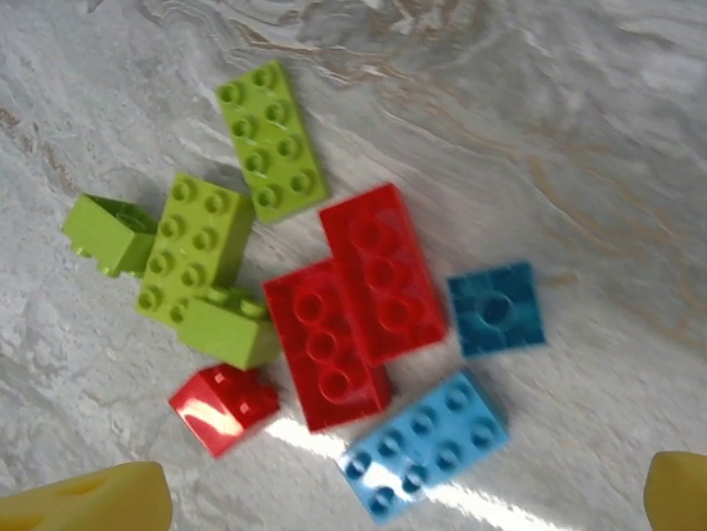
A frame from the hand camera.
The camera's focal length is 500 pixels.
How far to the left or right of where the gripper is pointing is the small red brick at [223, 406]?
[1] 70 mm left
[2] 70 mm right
[1] 70 mm left
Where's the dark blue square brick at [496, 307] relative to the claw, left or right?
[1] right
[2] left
[1] right
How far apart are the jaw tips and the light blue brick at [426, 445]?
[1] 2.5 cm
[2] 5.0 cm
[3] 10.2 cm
[3] 10.2 cm
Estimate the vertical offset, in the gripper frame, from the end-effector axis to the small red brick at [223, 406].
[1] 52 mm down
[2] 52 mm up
[1] 52 mm down
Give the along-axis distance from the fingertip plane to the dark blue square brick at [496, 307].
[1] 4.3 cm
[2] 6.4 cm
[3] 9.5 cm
[3] 9.5 cm
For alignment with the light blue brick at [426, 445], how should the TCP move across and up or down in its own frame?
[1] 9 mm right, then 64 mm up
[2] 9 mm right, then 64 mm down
[2] 9 mm right, then 64 mm down
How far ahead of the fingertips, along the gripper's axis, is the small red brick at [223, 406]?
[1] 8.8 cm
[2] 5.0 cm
[1] 8.8 cm
